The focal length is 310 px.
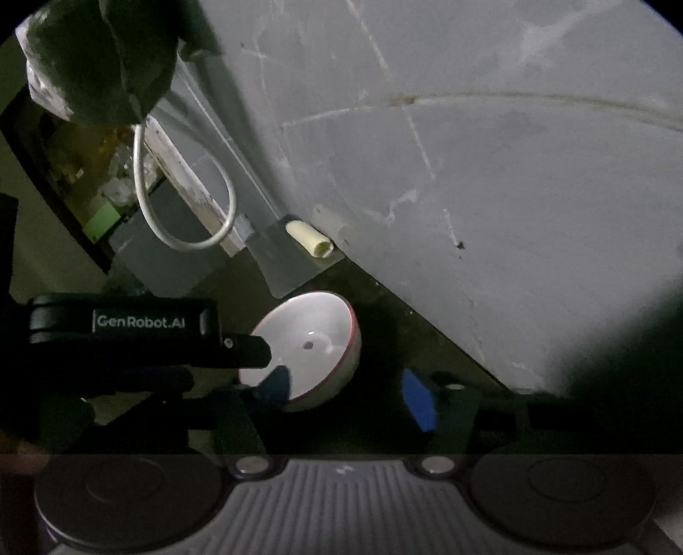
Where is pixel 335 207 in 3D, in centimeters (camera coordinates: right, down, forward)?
(-0.9, -6.3, 22.7)

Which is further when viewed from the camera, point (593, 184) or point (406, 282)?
point (406, 282)

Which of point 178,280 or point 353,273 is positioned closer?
point 353,273

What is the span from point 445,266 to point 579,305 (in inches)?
2.73

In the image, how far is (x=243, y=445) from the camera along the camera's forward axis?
0.199 feet

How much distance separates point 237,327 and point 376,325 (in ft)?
0.518

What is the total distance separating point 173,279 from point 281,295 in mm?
896

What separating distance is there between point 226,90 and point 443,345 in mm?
299

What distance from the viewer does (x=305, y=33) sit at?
0.280 feet

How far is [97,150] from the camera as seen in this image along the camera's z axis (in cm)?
128.3

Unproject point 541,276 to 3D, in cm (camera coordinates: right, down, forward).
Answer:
(5.5, -0.5, 7.8)

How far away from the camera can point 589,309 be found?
2.60 inches

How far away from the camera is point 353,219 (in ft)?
0.678

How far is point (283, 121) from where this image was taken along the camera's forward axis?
18.1cm

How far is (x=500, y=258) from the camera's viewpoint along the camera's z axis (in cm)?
9.3

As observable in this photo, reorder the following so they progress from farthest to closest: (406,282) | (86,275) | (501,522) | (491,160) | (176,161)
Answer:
(86,275) → (176,161) → (406,282) → (491,160) → (501,522)

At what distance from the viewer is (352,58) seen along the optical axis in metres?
0.080

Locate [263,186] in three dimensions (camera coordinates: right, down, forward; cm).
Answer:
(-14.8, -18.8, 52.2)

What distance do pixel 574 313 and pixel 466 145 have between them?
5.5cm

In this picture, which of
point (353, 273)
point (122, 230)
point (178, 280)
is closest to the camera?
point (353, 273)

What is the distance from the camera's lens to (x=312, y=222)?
34.7 cm

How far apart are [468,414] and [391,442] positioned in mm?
101

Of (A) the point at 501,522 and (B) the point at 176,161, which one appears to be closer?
(A) the point at 501,522
